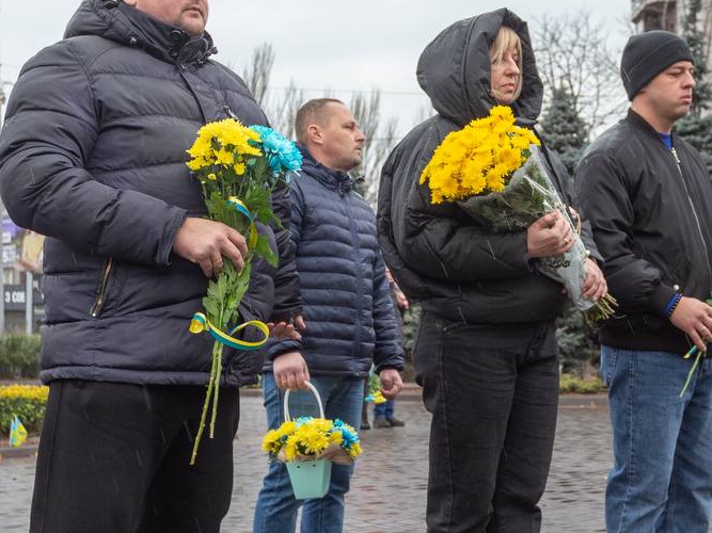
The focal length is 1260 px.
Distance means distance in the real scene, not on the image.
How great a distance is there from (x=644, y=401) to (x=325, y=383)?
1409 millimetres

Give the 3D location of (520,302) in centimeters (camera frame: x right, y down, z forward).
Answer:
(54, 12, 414)

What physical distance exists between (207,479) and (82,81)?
1168 mm

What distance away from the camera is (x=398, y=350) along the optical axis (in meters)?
5.86

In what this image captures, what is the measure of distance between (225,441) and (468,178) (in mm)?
1096

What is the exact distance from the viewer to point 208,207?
11.3 ft

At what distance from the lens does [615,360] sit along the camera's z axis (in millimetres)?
4735

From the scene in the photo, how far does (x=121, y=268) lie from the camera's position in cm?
338

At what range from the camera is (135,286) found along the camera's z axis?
3.38 metres

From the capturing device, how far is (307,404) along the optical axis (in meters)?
5.24

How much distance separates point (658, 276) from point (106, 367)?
6.95 feet

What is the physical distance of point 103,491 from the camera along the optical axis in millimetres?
3328

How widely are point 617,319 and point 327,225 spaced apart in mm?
1341

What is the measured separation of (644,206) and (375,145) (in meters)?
35.6

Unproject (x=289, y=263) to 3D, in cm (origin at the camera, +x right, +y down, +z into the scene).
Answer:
(-21, -1, 404)

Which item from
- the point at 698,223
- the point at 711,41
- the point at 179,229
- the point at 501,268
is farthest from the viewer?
the point at 711,41

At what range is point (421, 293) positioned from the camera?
4306 millimetres

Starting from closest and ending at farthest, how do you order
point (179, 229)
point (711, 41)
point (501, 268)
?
point (179, 229), point (501, 268), point (711, 41)

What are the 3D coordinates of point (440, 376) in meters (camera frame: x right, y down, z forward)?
(0.28, 0.37, 4.20)

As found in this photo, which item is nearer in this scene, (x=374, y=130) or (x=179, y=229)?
(x=179, y=229)

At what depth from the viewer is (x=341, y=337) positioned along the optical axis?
5346 mm

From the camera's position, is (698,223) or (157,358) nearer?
(157,358)

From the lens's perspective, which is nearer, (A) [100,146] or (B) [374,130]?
(A) [100,146]
